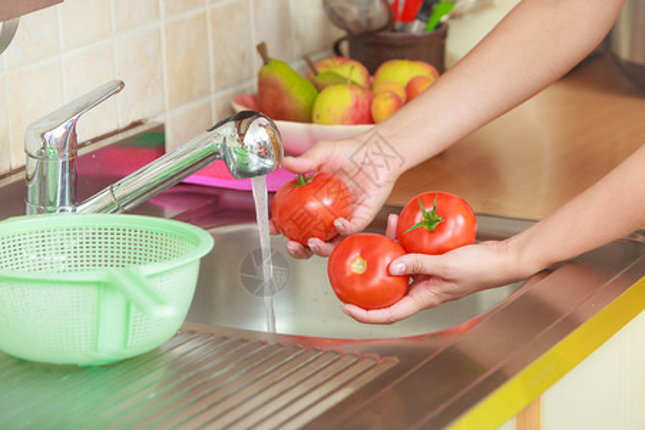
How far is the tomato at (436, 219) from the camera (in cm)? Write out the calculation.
Opposite edges: (396, 224), (477, 224)
Physical span: about 7.3 cm
Span in pixels = 477 - 396 = 81 px
Focal length: about 1760 px
Distance from the camera = focal length * physical span / span in pixels = 1760 * 7.3 / 81 = 158.6 cm
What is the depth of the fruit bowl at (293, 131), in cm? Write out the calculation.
Opposite edges: (233, 98), (365, 132)
Physical span: about 15.1 cm
Span in pixels = sqrt((365 - 233)^2 + (132 - 98)^2) = 136 px
Distance from the camera = focal length * physical span / span in pixels = 1760 * 15.1 / 136 = 195.4 cm
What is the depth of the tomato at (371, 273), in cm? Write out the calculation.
Opposite edges: (328, 275), (408, 276)
Physical span: about 7.2 cm
Span in pixels = sqrt((408 - 328)^2 + (276 - 275)^2) = 80 px
Distance from the camera = focal length * physical span / span in pixels = 1760 * 7.2 / 80 = 158.4 cm
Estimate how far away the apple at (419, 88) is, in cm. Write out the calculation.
Opposite edges: (406, 100), (434, 79)
Physical span: about 4.0 cm
Span in pixels = sqrt((434 - 406)^2 + (100 - 79)^2) = 35 px
Distance from the camera = focal length * physical span / span in pixels = 1760 * 4.0 / 35 = 201.1 cm
